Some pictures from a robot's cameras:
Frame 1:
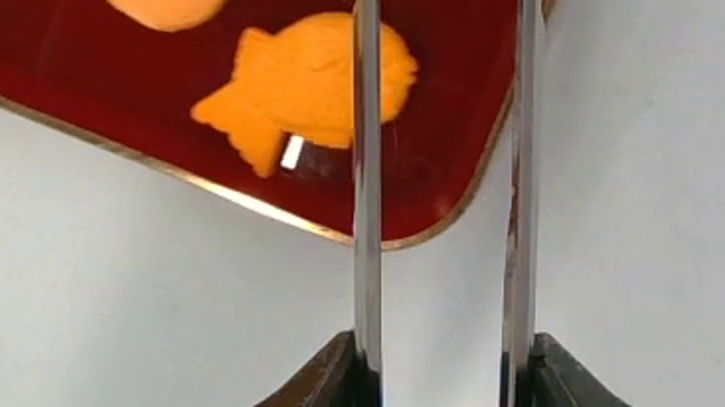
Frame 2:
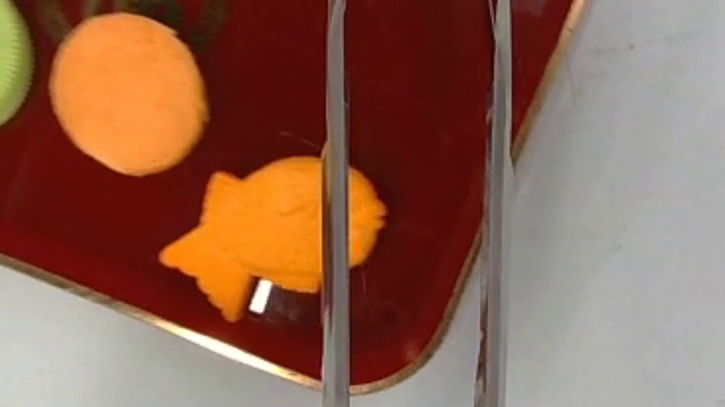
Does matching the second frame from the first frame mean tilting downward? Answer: no
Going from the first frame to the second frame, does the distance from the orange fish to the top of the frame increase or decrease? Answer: increase
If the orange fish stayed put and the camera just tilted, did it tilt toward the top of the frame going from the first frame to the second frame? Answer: yes
